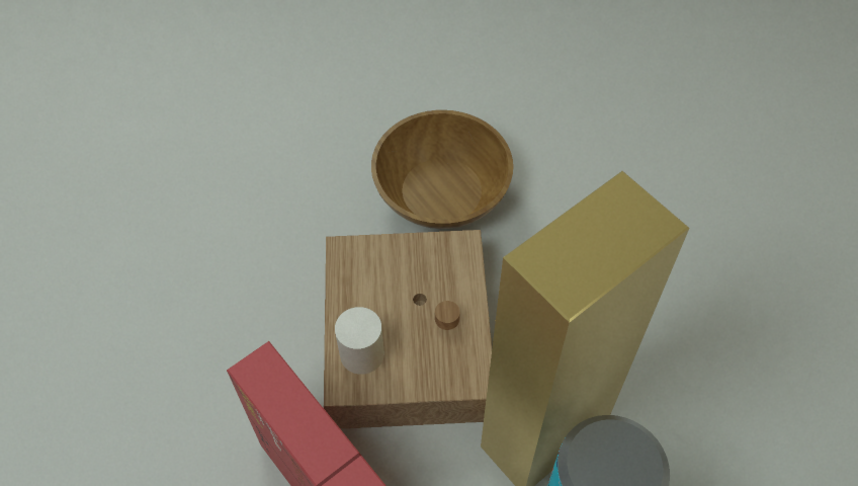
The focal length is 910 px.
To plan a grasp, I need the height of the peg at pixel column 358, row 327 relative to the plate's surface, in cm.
3.5
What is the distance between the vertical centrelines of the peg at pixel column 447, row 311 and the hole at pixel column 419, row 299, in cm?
2.2
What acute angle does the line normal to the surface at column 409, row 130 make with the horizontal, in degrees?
21
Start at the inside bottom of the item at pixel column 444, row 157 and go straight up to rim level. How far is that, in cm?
3.1
